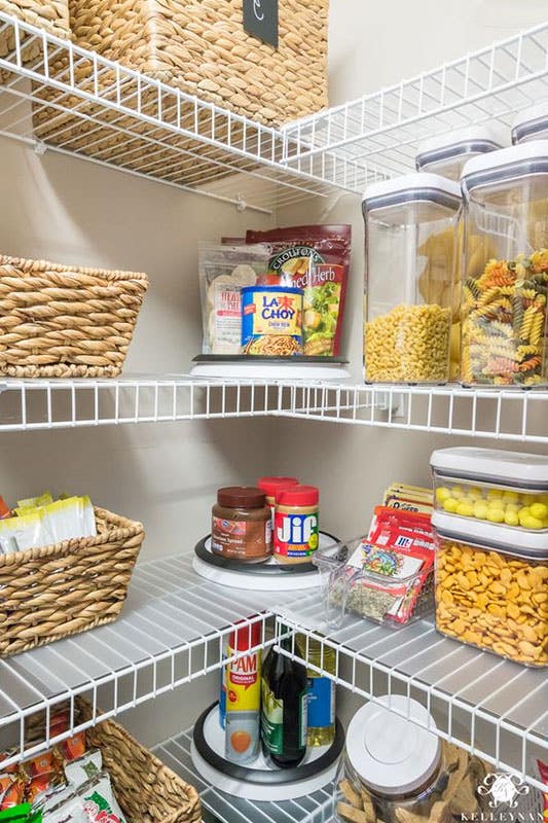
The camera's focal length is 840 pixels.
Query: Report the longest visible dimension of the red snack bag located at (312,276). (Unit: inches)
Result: Around 8.1 inches, longest side.
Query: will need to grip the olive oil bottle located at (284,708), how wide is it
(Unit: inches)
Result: Probably around 2.5 inches.
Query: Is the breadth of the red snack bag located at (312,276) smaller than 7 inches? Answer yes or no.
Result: Yes
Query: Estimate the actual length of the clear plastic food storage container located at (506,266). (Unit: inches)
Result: 10.0 inches end to end.
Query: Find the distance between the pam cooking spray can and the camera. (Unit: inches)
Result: Close to 47.0 inches.
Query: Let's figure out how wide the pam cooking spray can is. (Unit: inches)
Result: I'd estimate 1.9 inches.
